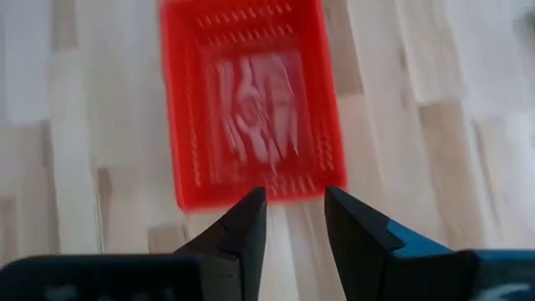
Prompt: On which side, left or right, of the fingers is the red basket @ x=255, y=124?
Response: left

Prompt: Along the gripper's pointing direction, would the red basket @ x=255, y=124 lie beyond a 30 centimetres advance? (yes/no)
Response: no

